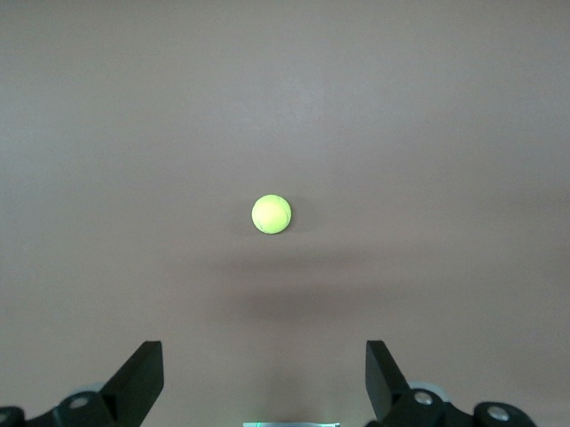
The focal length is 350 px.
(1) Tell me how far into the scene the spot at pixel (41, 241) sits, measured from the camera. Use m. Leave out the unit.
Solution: 0.651
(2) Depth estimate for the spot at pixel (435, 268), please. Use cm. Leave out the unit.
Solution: 61.6
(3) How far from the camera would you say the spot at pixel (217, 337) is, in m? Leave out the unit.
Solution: 0.660
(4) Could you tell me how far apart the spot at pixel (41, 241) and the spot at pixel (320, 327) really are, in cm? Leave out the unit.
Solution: 55.3
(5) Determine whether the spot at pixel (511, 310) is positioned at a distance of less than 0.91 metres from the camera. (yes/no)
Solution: yes
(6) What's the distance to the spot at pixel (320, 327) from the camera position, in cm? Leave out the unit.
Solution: 64.5
